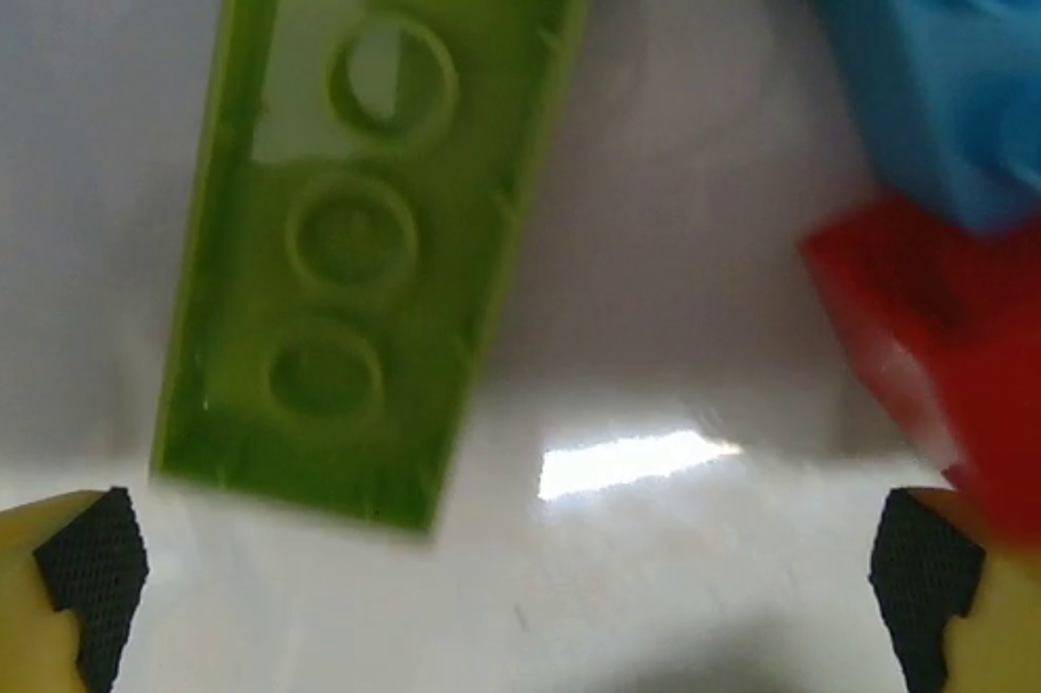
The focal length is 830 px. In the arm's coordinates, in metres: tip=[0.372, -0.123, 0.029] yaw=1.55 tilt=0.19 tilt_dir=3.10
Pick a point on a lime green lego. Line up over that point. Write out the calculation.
Lime green lego: pixel (396, 42)
Spot straight below the gripper: (502, 480)
Gap right in the image ≈ -0.010 m
Gap up in the image ≈ 0.055 m
Image right, in the arm's axes = (cos(yaw), sin(yaw)) = (cos(1.55), sin(1.55)) = (0.021, 1.000)
Image up, in the arm's axes = (-sin(yaw), cos(yaw)) = (-1.000, 0.021)
Move = gap right × image right + gap up × image up = -0.010 × (0.021, 1.000) + 0.055 × (-1.000, 0.021) = (-0.055, -0.009) m
Goal = tip + move = (0.372, -0.123) + (-0.055, -0.009) = (0.317, -0.132) m
Length of the move = √((-0.055)² + (-0.009)²) = 0.056 m
Lined up before the move (within 0.02 m)? 0.056 ≥ 0.02, so no
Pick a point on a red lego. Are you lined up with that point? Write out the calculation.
Red lego: pixel (1006, 350)
Spot straight below the gripper: (502, 480)
Gap right in the image ≈ 0.040 m
Gap up in the image ≈ 0.031 m
Image right, in the arm's axes = (cos(yaw), sin(yaw)) = (cos(1.55), sin(1.55)) = (0.021, 1.000)
Image up, in the arm's axes = (-sin(yaw), cos(yaw)) = (-1.000, 0.021)
Move = gap right × image right + gap up × image up = 0.040 × (0.021, 1.000) + 0.031 × (-1.000, 0.021) = (-0.030, 0.041) m
Goal = tip + move = (0.372, -0.123) + (-0.030, 0.041) = (0.342, -0.082) m
Length of the move = √((-0.030)² + 0.041²) = 0.051 m
Lined up (within 0.02 m)? 0.051 ≥ 0.02, so no
